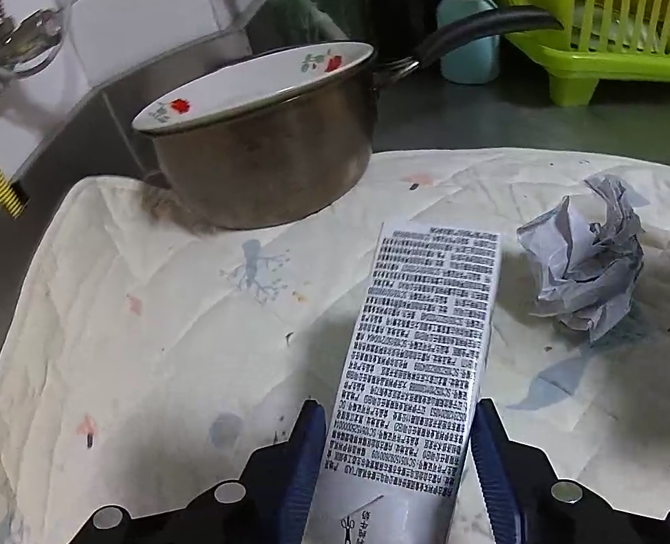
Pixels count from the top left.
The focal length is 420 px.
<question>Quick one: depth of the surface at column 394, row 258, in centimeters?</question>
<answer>13.4</answer>
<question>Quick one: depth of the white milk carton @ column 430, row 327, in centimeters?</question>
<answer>12.0</answer>
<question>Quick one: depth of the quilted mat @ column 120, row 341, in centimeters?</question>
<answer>26.5</answer>
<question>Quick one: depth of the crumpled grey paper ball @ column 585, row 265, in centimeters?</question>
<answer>16.9</answer>
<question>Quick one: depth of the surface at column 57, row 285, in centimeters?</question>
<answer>26.7</answer>
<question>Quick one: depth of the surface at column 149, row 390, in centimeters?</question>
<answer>23.3</answer>
